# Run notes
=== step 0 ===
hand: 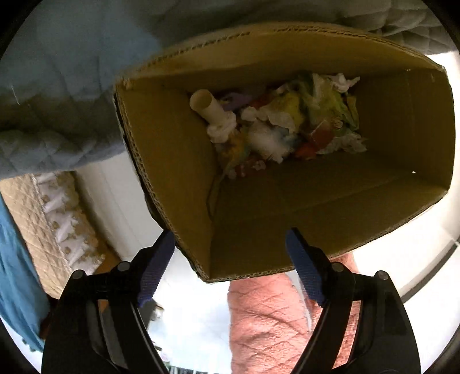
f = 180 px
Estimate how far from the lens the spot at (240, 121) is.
35.3 centimeters
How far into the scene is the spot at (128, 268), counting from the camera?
7.0 centimeters
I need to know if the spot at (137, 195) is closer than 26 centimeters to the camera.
no
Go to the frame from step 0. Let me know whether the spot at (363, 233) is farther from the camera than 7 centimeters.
yes
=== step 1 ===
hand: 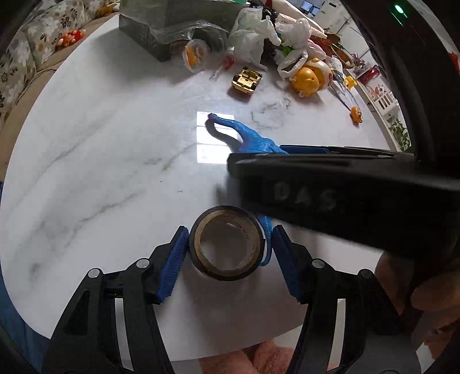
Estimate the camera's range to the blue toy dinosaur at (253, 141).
14.9 centimeters
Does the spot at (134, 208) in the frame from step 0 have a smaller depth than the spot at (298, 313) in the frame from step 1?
no
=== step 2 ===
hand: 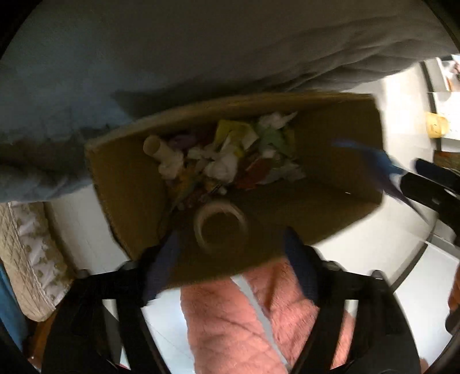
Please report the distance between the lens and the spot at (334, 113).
27.5 centimeters
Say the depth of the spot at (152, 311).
59.5 centimeters
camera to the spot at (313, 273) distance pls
7.2 centimeters
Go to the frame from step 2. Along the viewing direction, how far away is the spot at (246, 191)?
45.4 centimeters
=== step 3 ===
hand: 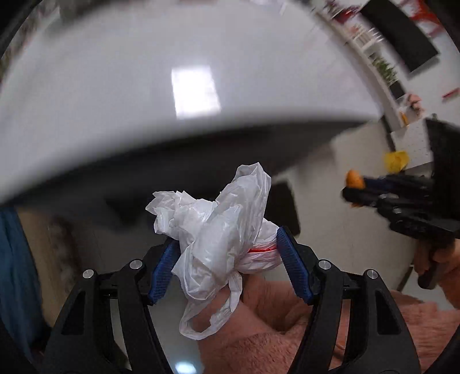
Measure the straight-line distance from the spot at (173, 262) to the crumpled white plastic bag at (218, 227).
3.5 centimeters
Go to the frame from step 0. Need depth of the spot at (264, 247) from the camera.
17.4 centimeters
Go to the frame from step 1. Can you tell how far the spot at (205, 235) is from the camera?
12.8 centimeters
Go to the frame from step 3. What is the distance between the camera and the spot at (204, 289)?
7.6 centimeters
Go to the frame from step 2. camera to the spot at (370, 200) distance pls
25.1 centimeters
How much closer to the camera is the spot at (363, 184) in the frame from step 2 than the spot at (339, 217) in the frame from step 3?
77.7 centimeters
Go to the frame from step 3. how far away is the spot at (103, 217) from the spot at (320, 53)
56.8 centimeters
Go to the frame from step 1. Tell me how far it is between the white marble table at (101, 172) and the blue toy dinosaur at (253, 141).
13.3 centimeters
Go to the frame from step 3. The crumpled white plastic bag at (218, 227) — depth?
8.4 centimeters
